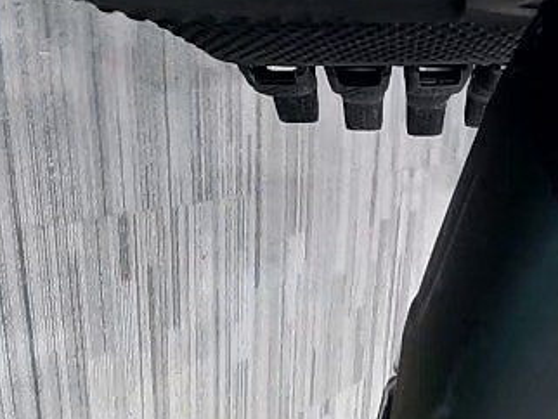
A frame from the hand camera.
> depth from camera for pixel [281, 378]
38.1 in from the camera.
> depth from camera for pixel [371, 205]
38.8 in from the camera.
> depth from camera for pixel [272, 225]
33.9 in from the camera.
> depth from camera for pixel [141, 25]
25.5 in from the camera.
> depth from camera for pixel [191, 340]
32.7 in from the camera.
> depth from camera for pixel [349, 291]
39.9 in from the camera.
